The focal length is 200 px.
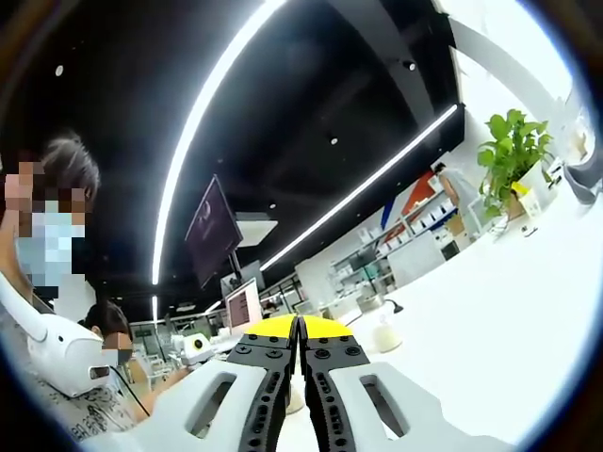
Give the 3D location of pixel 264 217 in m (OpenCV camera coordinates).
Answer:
(-0.618, -0.123, 3.544)

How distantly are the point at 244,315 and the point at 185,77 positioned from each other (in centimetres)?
211.3

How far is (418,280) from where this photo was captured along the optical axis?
3.156 feet

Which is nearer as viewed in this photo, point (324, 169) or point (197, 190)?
point (197, 190)

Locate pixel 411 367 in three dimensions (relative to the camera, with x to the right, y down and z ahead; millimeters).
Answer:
(165, 210, 199)

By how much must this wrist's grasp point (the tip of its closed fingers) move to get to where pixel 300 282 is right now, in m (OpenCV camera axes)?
(0.027, 1.520, 5.197)

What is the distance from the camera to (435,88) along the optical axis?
227.5cm

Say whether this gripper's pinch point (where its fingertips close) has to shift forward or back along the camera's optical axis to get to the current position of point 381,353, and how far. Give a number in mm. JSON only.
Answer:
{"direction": "forward", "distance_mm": 189}

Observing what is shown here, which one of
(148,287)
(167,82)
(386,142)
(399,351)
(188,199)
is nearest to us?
(399,351)

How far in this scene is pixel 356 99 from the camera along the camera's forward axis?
2310 mm

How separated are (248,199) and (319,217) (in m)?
1.814

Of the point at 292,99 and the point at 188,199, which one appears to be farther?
the point at 188,199

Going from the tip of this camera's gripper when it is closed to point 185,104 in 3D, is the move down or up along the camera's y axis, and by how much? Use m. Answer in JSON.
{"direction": "up", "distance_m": 1.323}

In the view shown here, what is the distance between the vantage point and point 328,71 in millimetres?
1826

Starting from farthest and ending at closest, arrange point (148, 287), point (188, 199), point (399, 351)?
point (148, 287) → point (188, 199) → point (399, 351)

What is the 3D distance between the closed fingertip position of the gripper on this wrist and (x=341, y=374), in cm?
7.3

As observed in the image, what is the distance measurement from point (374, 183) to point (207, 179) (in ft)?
11.747

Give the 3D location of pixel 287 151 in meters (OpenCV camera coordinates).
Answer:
(-0.159, -1.082, 2.778)

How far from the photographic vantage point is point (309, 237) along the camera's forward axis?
17.129 ft

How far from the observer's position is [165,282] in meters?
4.462

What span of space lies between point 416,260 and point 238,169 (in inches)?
98.23

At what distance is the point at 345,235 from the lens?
572.8 cm

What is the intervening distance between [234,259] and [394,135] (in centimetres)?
356.9

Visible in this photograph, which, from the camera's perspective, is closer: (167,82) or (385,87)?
(167,82)

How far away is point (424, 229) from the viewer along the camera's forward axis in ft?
14.063

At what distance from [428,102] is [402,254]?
3146 millimetres

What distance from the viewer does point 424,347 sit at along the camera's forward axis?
0.234 m
